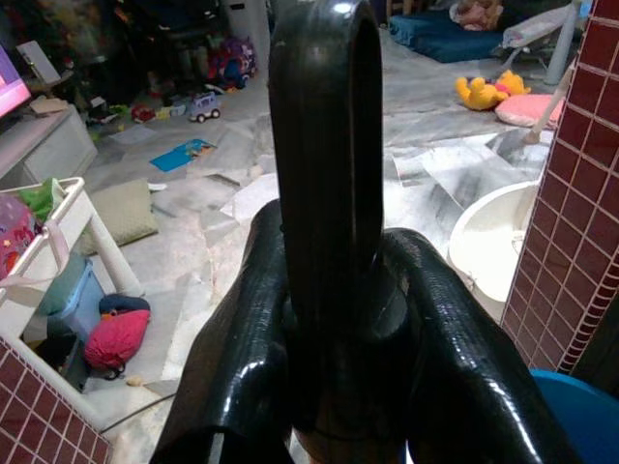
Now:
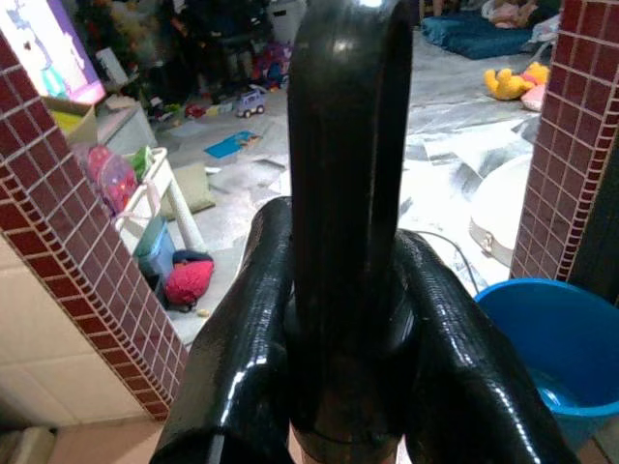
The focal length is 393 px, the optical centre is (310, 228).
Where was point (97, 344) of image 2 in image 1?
out of view
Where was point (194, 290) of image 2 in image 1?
[123, 351]
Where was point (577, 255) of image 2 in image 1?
[589, 344]
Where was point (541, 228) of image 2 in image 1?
[540, 300]
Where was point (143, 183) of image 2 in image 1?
[43, 230]
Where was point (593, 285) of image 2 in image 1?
[603, 372]
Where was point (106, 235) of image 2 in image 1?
out of view
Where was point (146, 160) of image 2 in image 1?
[53, 196]
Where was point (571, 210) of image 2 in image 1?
[585, 292]
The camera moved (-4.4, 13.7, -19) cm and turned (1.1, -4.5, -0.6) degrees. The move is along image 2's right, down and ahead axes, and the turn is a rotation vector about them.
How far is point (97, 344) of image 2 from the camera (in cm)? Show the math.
Match in image 1: out of view, so can't triangulate
Depth ≈ 77.0 cm
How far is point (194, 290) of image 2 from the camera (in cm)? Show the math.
Match in image 1: (123, 351)
Lens distortion: small
Corrected for the turn = (123, 351) rotated by (-1.1, 4.5, 0.6) degrees = (157, 353)
Shift in y = 353 - 290 = 63 px
Pixels from centre = 353 - 228 = 125 px
Depth = (focal length * move down - pixels from centre * move ahead) / shift = (393 * 13.7 - 125 * (-19)) / 63 = (5384.1 - (-2375)) / 63 = 7759.1 / 63 = 123.2 cm
